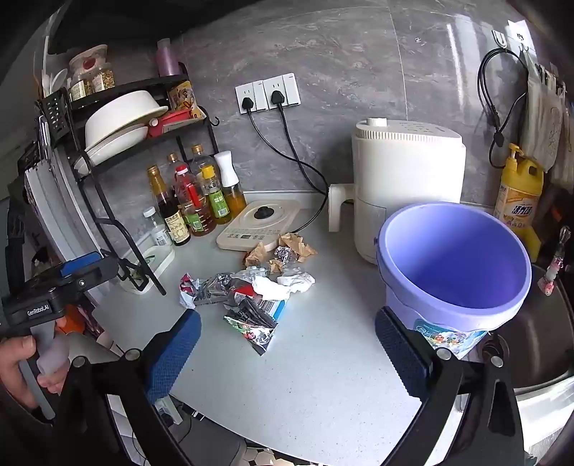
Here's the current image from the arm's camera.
Could you estimate how far the point at (131, 338) is from the camera in centimetres? 34.9 centimetres
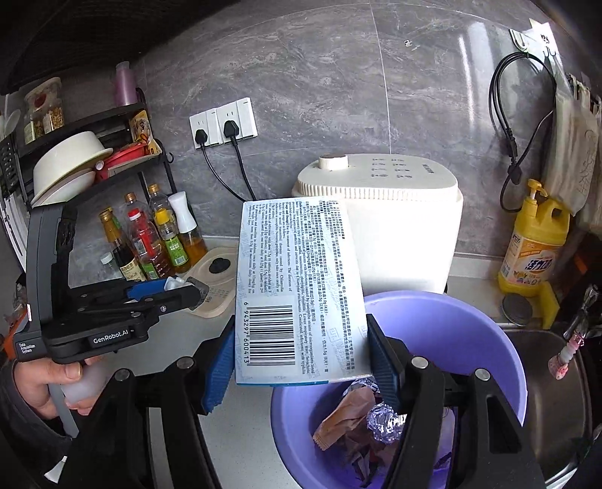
Could you estimate how far the point at (198, 138) is from the camera in centimetres? 44.1 centimetres
